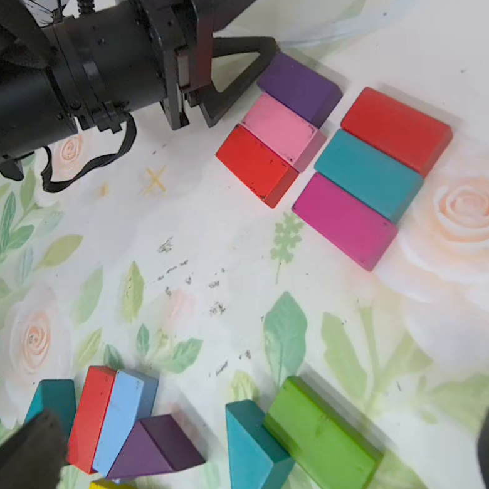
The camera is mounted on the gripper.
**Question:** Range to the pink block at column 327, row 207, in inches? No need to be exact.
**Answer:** Roughly 10 in.

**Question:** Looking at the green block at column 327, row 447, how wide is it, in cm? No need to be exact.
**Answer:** Roughly 3 cm.

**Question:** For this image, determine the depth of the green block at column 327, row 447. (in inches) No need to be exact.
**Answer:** Roughly 9 in.

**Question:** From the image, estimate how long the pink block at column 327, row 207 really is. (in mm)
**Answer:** Roughly 60 mm.

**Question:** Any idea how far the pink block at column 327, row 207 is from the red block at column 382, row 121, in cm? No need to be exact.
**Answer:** Roughly 6 cm.

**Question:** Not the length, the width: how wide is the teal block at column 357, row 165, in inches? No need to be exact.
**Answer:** Roughly 1 in.

